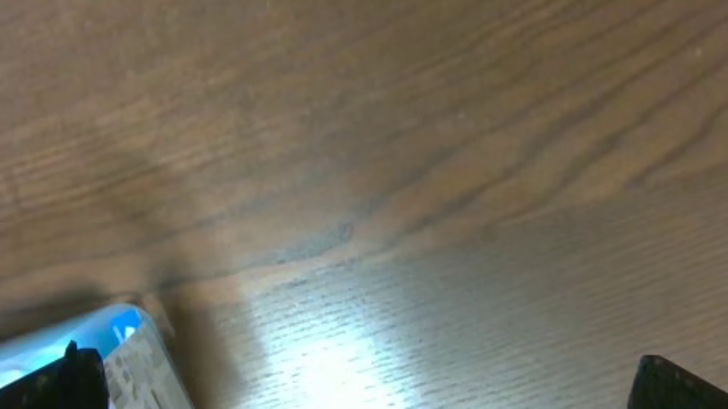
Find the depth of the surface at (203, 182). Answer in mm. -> ~280 mm.
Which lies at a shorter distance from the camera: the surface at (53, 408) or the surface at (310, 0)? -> The surface at (53, 408).
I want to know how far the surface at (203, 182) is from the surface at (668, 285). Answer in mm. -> ~248 mm.
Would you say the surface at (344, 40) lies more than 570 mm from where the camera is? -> No.
